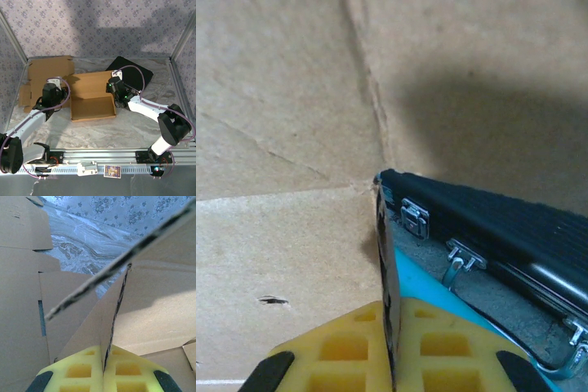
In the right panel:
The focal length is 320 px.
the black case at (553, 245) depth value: 20.4 centimeters.
